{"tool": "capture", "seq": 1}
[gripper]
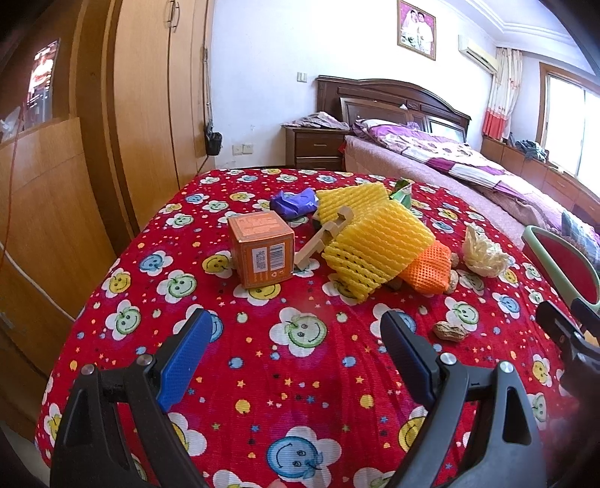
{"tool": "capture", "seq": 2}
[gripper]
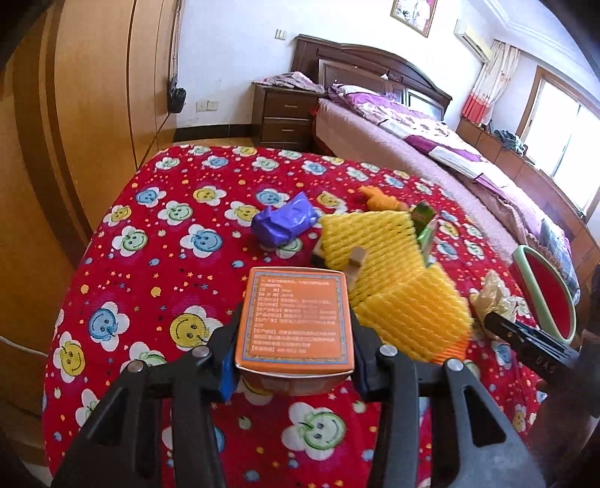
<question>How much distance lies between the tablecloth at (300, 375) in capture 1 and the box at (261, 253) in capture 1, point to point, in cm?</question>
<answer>9.0 centimeters</answer>
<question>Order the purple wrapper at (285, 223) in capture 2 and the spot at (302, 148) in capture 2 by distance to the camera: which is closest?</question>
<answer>The purple wrapper at (285, 223) in capture 2</answer>
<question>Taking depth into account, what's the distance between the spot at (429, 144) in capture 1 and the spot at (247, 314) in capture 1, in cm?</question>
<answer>196.0 centimeters</answer>
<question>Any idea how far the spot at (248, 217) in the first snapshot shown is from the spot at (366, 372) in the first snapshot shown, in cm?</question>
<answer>14.9 centimeters</answer>
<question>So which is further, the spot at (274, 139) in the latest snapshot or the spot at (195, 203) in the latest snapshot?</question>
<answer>The spot at (274, 139) in the latest snapshot</answer>
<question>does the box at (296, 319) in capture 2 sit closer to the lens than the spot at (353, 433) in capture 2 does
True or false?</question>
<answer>True</answer>
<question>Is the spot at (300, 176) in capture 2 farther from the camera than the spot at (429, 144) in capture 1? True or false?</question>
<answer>False</answer>
